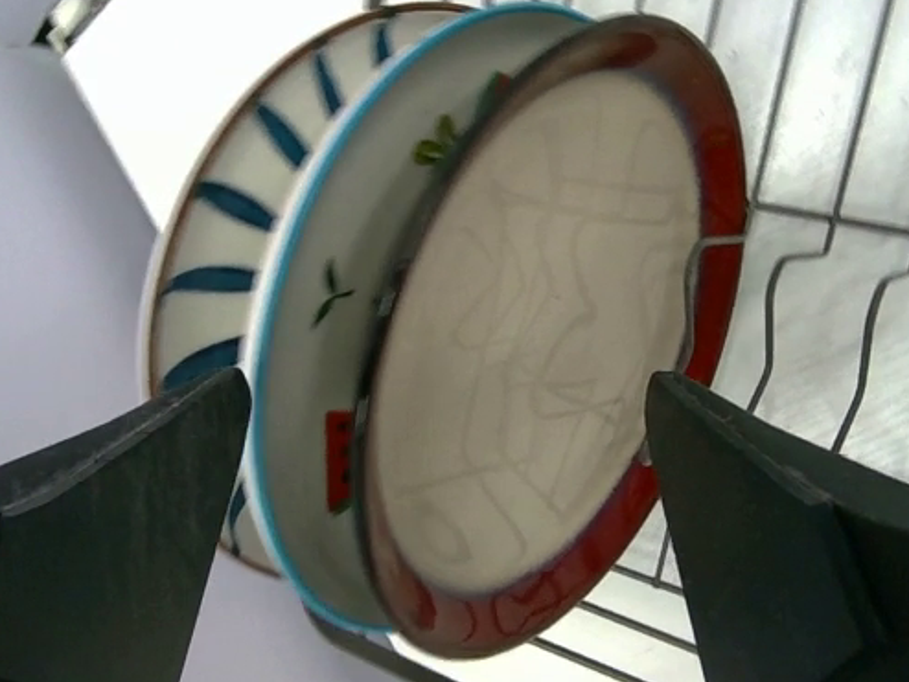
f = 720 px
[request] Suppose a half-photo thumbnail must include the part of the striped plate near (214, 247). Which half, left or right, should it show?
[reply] left
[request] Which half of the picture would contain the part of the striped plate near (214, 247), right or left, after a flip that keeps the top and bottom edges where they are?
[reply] right
